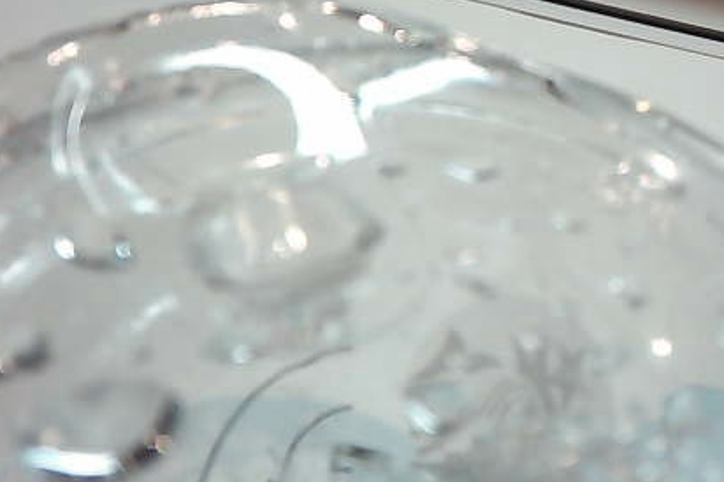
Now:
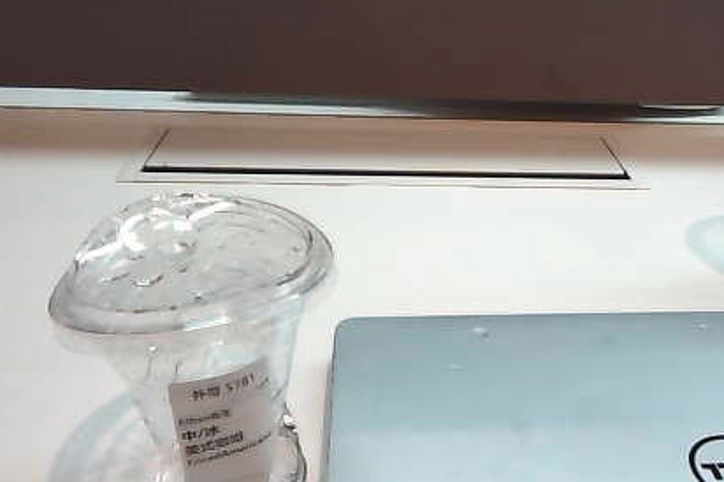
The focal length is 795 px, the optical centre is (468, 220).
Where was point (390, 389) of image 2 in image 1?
out of view
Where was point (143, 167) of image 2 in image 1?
out of view
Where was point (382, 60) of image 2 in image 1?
out of view
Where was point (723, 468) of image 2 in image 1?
out of view
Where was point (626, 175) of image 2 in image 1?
out of view
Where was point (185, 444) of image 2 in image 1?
out of view
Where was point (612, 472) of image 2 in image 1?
out of view
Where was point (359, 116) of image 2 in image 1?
out of view
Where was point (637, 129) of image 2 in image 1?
out of view
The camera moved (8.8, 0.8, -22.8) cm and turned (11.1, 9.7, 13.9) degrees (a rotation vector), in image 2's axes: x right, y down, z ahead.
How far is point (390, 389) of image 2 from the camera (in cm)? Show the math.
Match in image 1: out of view, so can't triangulate
Depth by eye ≈ 34.8 cm
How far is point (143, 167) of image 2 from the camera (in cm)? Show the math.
Match in image 1: out of view, so can't triangulate
Depth by eye ≈ 59.9 cm
